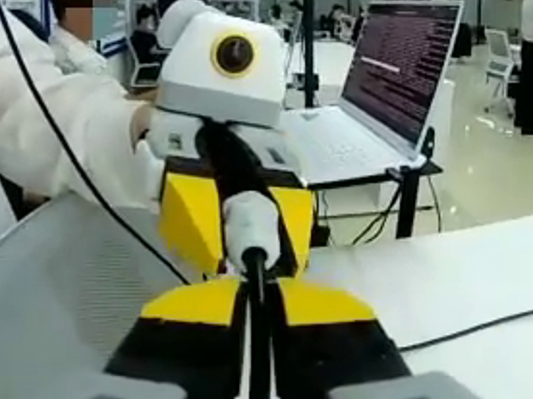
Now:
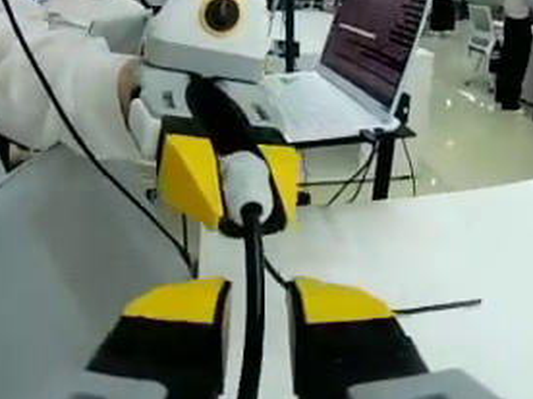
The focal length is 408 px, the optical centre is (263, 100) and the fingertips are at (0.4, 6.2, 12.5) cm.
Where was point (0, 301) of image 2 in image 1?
[11, 353]
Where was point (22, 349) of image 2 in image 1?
out of view
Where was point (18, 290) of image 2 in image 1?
[30, 341]
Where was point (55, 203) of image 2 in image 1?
[67, 252]
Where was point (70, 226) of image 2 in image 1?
[85, 274]
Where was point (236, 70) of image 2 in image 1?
[250, 113]
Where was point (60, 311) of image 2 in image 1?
[72, 359]
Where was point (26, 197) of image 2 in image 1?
[37, 246]
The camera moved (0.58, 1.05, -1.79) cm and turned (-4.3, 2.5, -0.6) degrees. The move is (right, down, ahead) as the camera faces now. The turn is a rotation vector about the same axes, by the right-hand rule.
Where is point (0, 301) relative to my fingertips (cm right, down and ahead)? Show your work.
Same point in image 1: (11, 353)
Lens distortion: too large to triangulate
Depth by eye ≈ 20.9 cm
Right of the camera ≈ -17.8 cm
Down from the camera ≈ 13.7 cm
From the fingertips = (right, down, depth) - fingertips = (-17.8, 13.7, 20.9) - (0.4, 6.2, 12.5) = (-18.2, 7.5, 8.4) cm
Is that point where the fingertips would close? no
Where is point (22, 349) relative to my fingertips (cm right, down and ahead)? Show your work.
Same point in image 1: out of view, so can't triangulate
Depth by eye ≈ 20.4 cm
Right of the camera ≈ -16.6 cm
Down from the camera ≈ 17.2 cm
From the fingertips = (right, down, depth) - fingertips = (-16.6, 17.2, 20.4) - (0.4, 6.2, 12.5) = (-17.0, 11.0, 7.9) cm
Is that point where the fingertips would close? no
